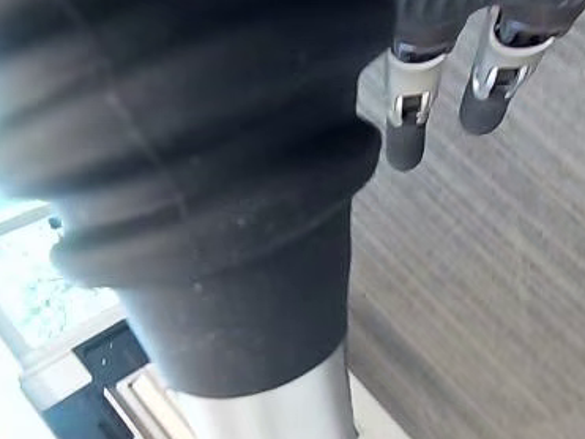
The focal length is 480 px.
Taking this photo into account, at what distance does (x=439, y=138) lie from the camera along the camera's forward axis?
31.99 inches

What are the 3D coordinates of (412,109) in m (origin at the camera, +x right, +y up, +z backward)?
(0.046, 0.041, -0.192)

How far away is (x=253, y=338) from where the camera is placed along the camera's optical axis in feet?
0.203

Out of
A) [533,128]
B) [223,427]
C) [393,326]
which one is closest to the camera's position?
[223,427]

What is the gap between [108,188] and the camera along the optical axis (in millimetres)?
52

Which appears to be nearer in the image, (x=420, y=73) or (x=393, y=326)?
(x=420, y=73)

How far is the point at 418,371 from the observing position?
100.5cm

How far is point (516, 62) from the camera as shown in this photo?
6.80 inches

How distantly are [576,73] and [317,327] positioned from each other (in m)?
0.706

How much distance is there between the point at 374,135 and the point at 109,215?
0.037 meters

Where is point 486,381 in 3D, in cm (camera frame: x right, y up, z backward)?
(37.3, -31.0, -88.9)

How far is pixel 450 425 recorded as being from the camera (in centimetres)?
99.0

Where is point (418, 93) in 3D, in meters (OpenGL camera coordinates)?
(0.044, 0.043, -0.179)

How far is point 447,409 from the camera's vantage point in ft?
3.221

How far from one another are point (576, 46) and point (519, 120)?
10.9 cm

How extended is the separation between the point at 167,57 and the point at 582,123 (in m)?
0.730

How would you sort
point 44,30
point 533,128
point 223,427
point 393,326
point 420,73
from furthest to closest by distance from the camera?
1. point 393,326
2. point 533,128
3. point 420,73
4. point 223,427
5. point 44,30

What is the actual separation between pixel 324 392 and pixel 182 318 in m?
0.025

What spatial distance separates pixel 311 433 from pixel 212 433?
0.015 metres

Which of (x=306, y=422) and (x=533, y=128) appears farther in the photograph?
(x=533, y=128)

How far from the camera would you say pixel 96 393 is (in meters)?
1.272

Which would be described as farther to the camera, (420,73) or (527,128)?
(527,128)

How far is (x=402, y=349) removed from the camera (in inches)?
40.07
